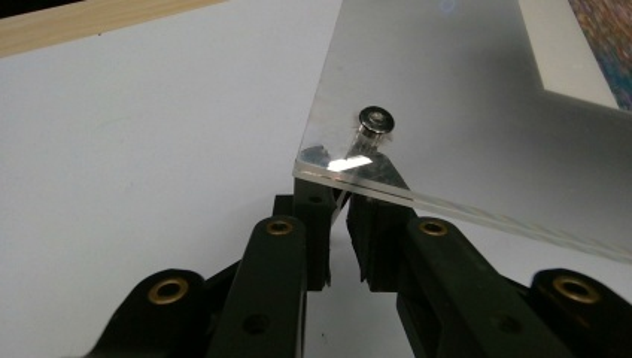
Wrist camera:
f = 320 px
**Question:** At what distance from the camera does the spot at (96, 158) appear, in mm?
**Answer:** 153 mm

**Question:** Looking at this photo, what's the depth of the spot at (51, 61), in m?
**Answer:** 0.195 m

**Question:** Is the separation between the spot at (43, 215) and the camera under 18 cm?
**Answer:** yes

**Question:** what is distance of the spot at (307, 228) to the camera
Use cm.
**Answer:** 7.9 cm

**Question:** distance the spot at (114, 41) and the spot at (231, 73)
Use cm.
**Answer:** 8.9 cm

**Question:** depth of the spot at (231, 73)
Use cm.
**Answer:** 18.9 cm

